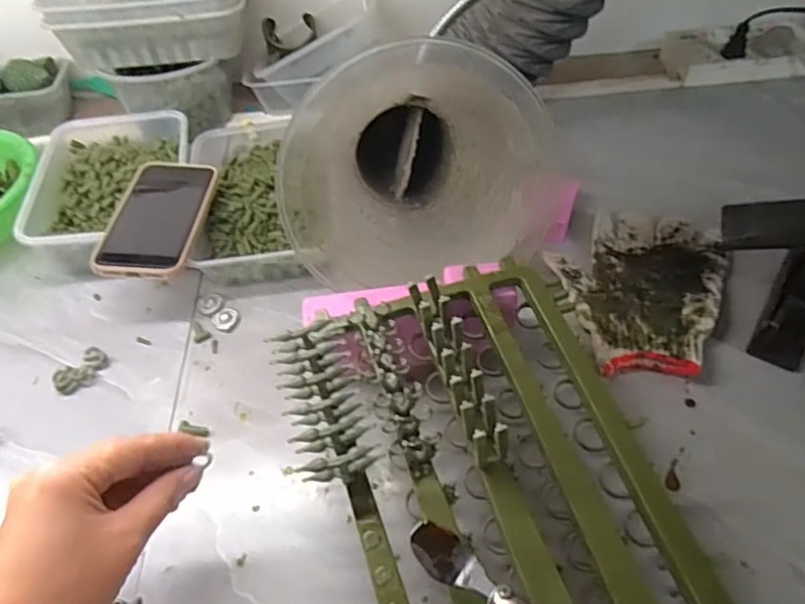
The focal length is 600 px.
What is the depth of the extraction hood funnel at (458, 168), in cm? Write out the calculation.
Endpoints: (277, 175), (561, 174)
Real size ≈ 24.4 cm
Size in pixels = √((561 - 277)² + (175 - 174)²) = 284 px
Depth = focal length · real size / size in pixels = 600 · 24.4 / 284 = 51.5 cm
